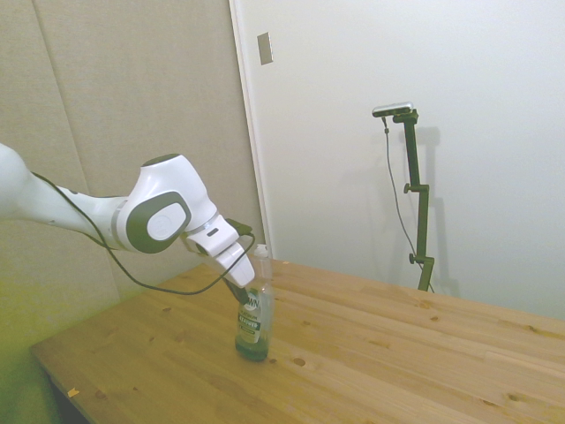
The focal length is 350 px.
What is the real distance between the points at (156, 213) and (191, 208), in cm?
7.3
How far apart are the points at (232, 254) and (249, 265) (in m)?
0.038
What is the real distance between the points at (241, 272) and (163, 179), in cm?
20.4
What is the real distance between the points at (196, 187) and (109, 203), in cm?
14.8
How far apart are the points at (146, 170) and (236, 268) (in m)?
0.222
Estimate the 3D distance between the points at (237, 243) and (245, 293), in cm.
16.2
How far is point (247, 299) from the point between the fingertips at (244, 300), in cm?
1.2
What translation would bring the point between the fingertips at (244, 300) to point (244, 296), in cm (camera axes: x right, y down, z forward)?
0.0, -1.4, -1.7
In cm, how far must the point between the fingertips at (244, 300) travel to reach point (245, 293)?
2.5
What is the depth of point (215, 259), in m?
0.599
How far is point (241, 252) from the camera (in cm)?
61.0
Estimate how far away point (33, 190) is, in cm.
48.6
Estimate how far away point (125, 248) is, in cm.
55.7
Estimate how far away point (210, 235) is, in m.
0.609
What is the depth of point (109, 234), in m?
0.561
